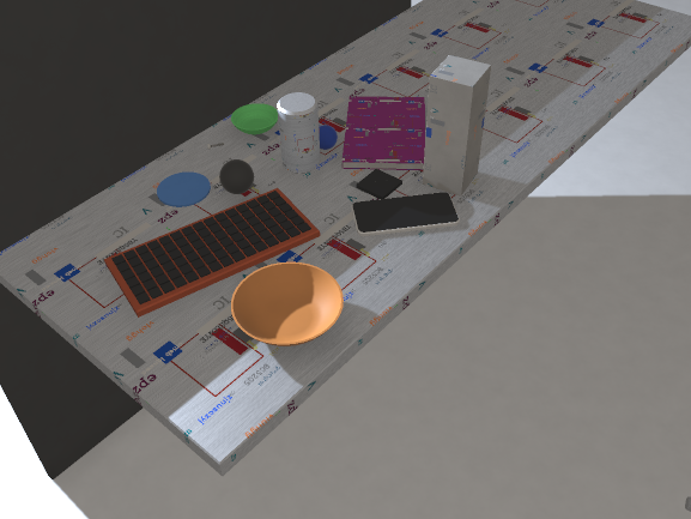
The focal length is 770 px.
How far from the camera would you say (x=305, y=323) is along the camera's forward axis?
1.049 meters

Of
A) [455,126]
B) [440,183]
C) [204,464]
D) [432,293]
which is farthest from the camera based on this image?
[432,293]

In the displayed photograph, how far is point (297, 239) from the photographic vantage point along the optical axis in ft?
3.799

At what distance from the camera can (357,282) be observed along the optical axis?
111.0 cm

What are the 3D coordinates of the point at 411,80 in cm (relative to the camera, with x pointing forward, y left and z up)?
(150.6, -12.8, 34.9)

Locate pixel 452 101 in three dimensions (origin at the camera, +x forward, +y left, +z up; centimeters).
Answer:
(114.0, -15.7, 23.3)

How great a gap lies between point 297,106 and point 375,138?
177mm

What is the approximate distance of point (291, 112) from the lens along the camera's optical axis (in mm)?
1215

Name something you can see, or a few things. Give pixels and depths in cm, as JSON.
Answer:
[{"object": "bowl", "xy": [254, 118], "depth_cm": 141.4}, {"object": "phone", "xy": [404, 213], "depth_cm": 120.5}, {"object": "ball", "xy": [327, 137], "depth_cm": 131.6}, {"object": "keyboard", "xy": [208, 251], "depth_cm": 113.7}]

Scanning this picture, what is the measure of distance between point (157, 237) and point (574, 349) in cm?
139.8

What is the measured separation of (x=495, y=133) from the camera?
1371 mm

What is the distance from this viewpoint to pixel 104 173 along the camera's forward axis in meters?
1.577

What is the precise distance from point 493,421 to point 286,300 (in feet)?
3.595

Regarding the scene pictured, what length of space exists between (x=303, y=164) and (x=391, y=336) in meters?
1.028

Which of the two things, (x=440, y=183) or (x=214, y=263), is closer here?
(x=214, y=263)

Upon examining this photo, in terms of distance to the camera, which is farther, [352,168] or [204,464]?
[204,464]

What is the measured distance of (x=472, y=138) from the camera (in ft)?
3.908

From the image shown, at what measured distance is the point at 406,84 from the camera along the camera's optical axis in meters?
1.497
